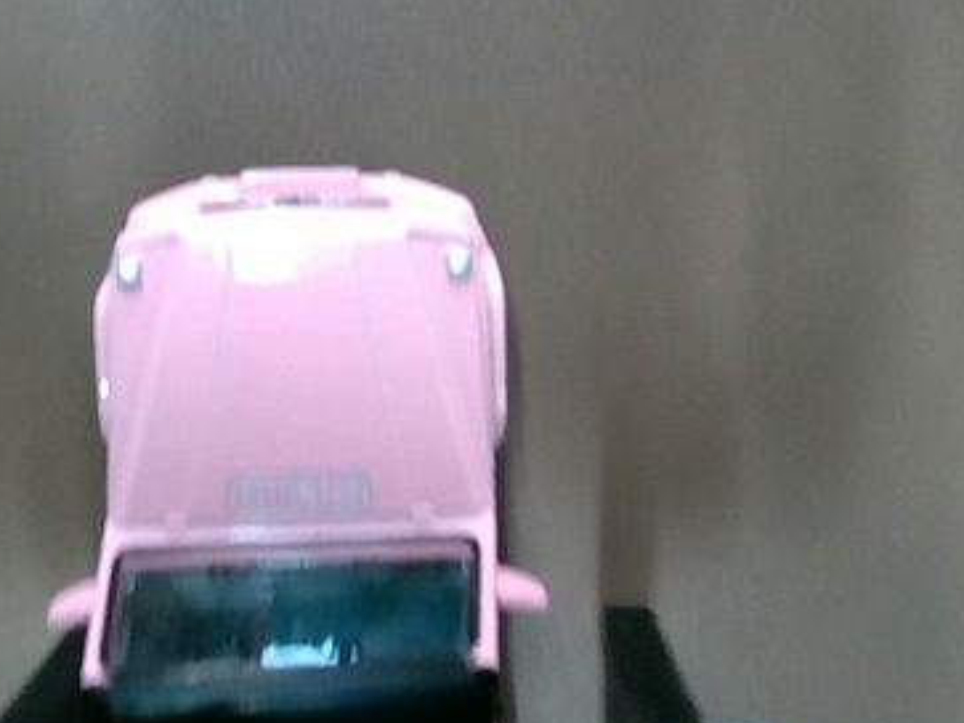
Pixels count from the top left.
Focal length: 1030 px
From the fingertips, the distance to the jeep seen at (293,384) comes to 6.6 centimetres.
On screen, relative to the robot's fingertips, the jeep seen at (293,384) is higher.
